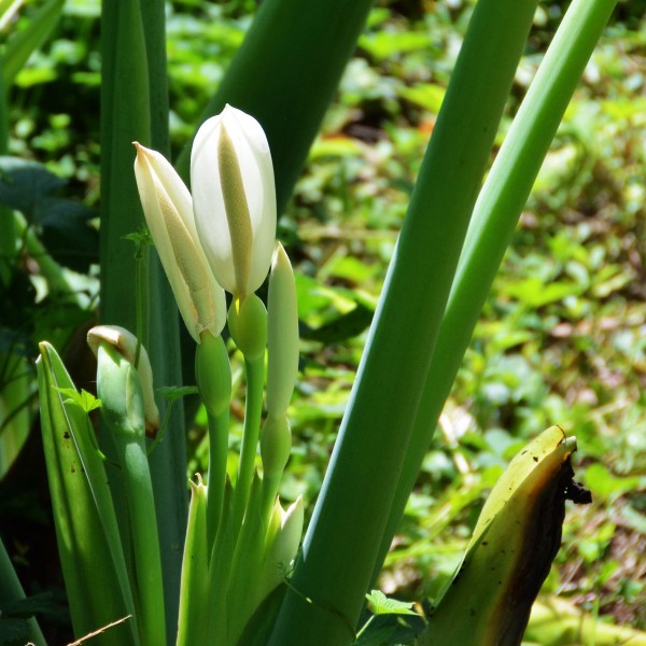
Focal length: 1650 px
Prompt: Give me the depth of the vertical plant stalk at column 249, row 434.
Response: around 33.9 centimeters

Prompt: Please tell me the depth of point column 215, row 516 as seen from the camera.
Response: around 35.4 centimeters

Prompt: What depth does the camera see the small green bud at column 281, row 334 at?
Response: around 33.7 centimeters

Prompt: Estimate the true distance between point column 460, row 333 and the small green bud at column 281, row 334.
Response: around 5.0 centimeters

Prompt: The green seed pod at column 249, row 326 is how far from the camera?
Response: around 33.2 centimeters

